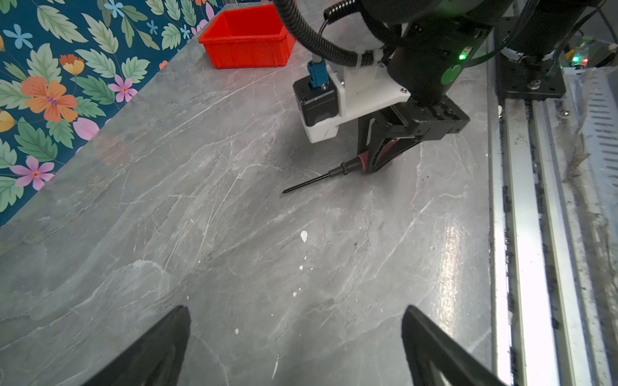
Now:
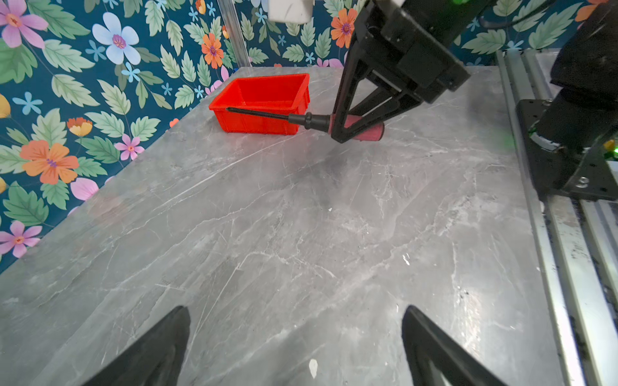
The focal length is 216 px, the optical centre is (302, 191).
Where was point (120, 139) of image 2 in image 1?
[113, 80]
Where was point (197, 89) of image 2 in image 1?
[183, 28]
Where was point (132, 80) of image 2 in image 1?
[116, 15]
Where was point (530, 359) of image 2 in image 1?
[469, 214]
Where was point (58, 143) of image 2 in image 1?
[55, 80]
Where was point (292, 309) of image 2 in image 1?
[286, 200]
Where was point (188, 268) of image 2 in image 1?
[195, 180]
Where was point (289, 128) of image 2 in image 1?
[279, 59]
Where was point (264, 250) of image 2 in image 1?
[260, 162]
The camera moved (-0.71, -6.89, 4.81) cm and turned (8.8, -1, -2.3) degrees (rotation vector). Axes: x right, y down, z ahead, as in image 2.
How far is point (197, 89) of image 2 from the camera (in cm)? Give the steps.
In image 1: (183, 28)
Lens distortion: small, but non-square pixels can throw off triangulation
Depth by eye ~ 65.5 cm
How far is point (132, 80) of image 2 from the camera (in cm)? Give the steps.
In image 1: (116, 15)
Lens distortion: small, but non-square pixels can throw off triangulation
Depth by eye ~ 50.5 cm
